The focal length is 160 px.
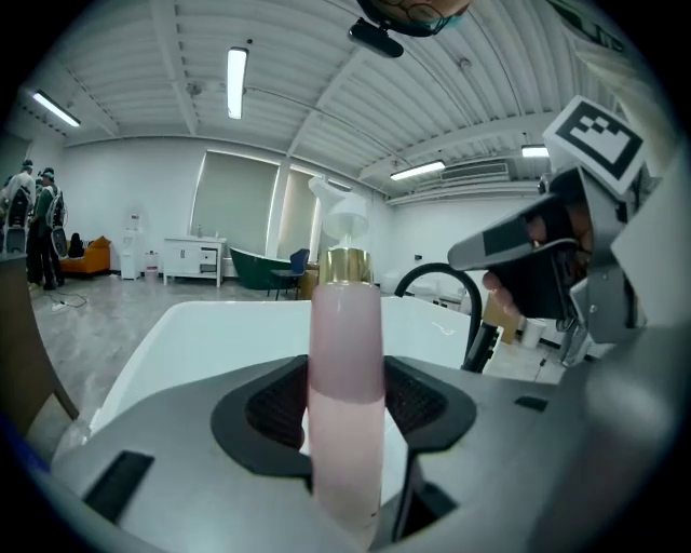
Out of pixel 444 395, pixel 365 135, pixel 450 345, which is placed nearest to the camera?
pixel 444 395

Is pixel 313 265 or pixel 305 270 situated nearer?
pixel 305 270

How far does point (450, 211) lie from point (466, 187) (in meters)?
0.84

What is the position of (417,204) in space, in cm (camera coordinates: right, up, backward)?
(204.8, 209.2, -426.2)

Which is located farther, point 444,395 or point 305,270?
point 305,270

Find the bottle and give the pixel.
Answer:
[346,356]

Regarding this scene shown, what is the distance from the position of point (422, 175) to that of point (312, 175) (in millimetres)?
2636

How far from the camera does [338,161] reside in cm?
341.2

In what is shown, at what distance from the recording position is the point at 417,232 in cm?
427.6

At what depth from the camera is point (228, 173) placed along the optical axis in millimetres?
2607

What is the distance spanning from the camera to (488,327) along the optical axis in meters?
0.21

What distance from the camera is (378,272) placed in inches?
203.44

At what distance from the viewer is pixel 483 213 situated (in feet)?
9.19

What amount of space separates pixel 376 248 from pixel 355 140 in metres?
3.02

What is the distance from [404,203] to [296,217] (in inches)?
127.82

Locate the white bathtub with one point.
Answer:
[184, 329]

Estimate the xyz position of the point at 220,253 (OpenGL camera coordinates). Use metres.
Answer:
(-2.175, 0.417, -2.421)

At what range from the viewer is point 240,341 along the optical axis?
59.5 cm

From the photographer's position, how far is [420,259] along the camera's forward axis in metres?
4.18
